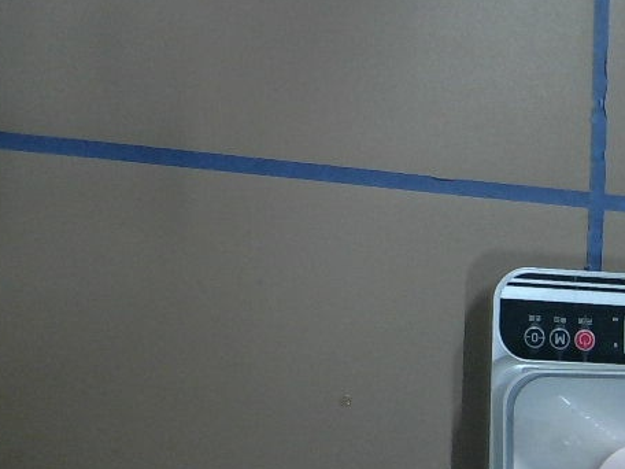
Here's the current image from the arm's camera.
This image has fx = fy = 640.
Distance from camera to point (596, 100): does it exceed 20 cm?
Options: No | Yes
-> Yes
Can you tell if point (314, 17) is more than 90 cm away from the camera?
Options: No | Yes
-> No
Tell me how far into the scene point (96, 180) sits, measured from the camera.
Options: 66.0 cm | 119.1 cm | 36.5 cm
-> 36.5 cm
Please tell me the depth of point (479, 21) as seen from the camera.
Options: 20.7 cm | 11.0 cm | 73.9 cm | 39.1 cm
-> 39.1 cm
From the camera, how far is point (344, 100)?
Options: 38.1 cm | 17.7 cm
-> 38.1 cm
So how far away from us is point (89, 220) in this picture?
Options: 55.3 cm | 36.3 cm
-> 36.3 cm
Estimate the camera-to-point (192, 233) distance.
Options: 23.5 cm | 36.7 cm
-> 36.7 cm
